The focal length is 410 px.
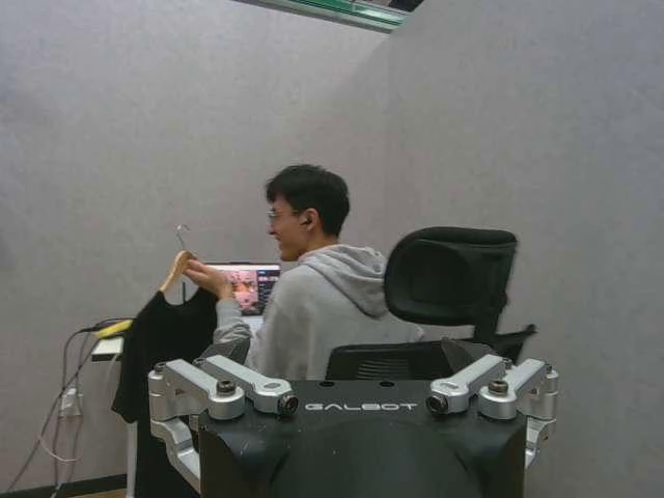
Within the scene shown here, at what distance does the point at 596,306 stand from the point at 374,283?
1.943ft

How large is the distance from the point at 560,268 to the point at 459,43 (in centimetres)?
96.0

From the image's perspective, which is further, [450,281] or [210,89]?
[210,89]

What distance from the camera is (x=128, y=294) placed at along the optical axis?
5.733 feet

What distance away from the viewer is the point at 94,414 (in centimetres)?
171.6

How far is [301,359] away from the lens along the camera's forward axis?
3.034 ft

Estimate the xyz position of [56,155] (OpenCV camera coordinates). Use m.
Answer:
(-1.100, -0.393, 1.640)

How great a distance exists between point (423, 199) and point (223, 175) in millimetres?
904

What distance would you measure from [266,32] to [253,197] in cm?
77.4

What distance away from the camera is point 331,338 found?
0.906 meters

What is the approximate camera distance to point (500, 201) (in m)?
1.356

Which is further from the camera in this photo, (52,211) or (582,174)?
(52,211)

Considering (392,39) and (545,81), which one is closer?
(545,81)

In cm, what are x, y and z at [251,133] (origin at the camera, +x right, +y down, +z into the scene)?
(-35.4, -55.2, 189.3)

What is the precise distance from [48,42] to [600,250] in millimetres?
2077

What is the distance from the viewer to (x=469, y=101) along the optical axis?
150.3 centimetres

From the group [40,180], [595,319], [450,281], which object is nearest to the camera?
[450,281]

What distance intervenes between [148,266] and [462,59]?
153.1 centimetres

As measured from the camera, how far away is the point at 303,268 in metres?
0.961

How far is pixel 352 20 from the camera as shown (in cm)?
358.2

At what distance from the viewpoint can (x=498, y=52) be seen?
1.369 meters

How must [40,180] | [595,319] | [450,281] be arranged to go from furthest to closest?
[40,180] > [595,319] > [450,281]

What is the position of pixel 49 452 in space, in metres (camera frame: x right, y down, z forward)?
(-1.149, 0.829, 1.669)
